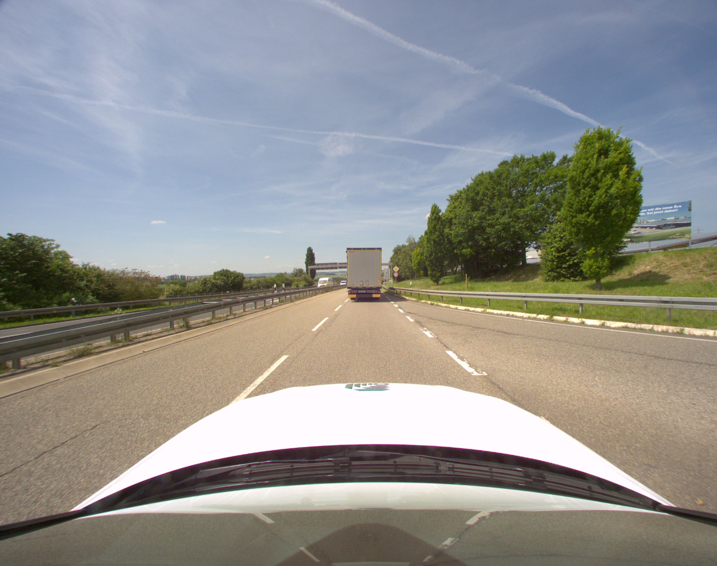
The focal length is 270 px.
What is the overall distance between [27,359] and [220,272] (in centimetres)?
5682

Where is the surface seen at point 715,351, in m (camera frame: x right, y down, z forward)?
(6.84, 1.34, 5.21)

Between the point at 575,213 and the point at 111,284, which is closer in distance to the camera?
the point at 575,213

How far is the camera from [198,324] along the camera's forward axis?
9540 mm

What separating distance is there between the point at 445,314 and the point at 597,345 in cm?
627

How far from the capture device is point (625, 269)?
54.3 ft

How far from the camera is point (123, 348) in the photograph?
5.84m

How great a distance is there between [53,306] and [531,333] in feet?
84.6

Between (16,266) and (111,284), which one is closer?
(16,266)

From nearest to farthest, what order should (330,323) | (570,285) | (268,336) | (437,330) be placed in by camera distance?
(268,336), (437,330), (330,323), (570,285)

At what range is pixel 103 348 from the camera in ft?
18.7

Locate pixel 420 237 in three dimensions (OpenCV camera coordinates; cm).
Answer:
(1700, -1279, 7981)

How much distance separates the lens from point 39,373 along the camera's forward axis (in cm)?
425

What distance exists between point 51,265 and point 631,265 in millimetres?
39239

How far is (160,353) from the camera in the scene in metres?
6.00

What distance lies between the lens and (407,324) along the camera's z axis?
967 centimetres

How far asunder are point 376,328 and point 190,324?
6117mm

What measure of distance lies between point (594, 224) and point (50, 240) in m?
49.1

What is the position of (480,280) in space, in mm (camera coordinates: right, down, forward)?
(13600, -136, 31195)

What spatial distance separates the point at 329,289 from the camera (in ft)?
124

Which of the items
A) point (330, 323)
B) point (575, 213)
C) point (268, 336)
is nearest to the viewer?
point (268, 336)

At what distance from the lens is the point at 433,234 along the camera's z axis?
32.2 m

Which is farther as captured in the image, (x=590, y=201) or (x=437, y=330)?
(x=590, y=201)
